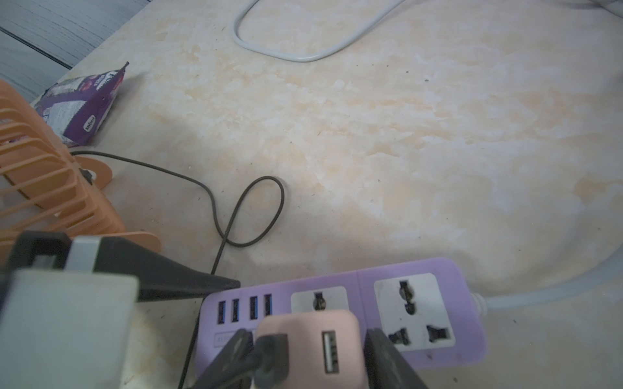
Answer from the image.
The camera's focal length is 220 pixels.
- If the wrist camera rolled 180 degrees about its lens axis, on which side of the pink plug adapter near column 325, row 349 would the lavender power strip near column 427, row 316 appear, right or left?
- Left
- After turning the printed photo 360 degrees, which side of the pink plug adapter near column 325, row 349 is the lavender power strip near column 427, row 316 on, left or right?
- Right
